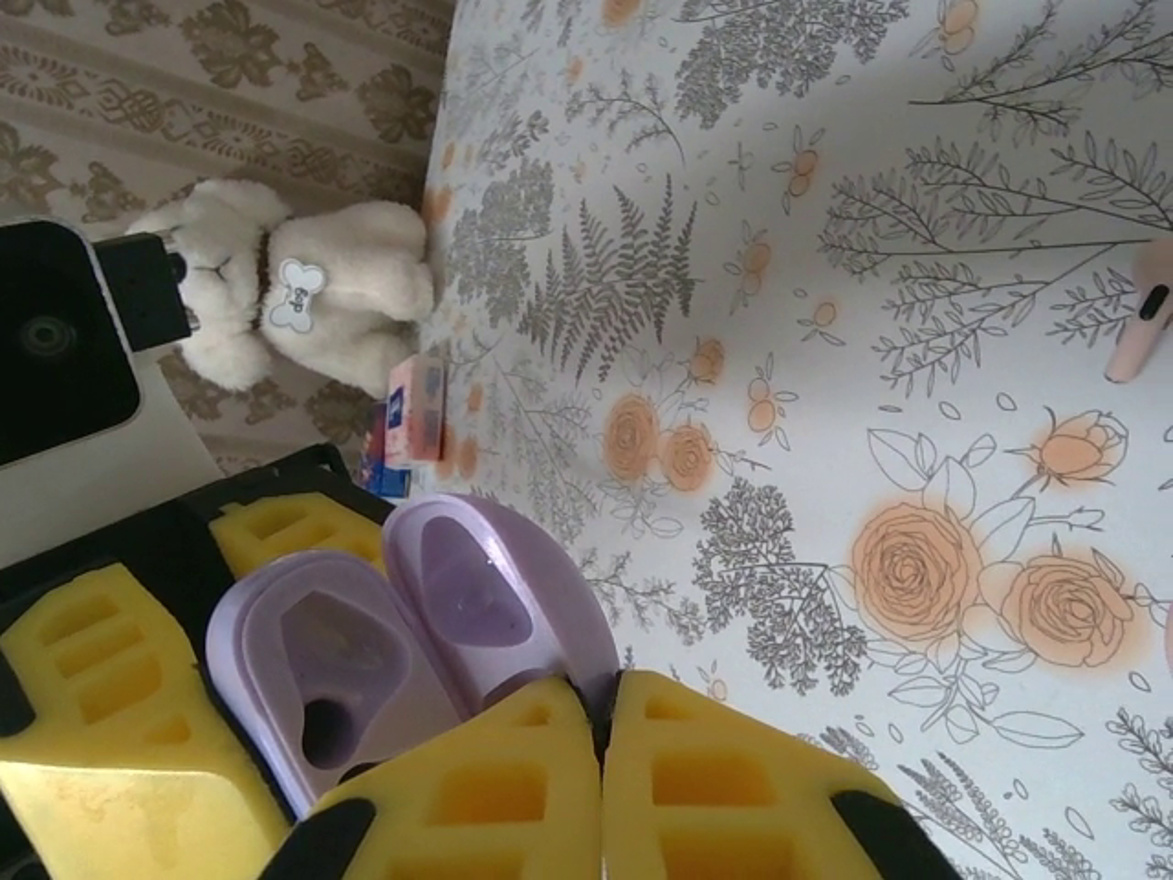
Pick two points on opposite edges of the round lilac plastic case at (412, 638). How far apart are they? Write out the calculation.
Real span ~ 4.5 cm
Edges: (226, 704), (582, 579)
Span in the image = sqrt((582 - 226)**2 + (704 - 579)**2) = 377 px
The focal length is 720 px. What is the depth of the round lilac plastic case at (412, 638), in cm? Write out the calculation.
Depth = focal length * real span / span in the image = 720 * 4.5 / 377 = 8.6 cm
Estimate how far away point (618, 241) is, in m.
0.352
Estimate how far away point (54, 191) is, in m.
0.532
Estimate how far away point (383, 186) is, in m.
0.656
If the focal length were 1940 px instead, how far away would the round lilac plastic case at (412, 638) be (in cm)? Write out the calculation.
Depth = focal length * real span / span in the image = 1940 * 4.5 / 377 = 23.2 cm
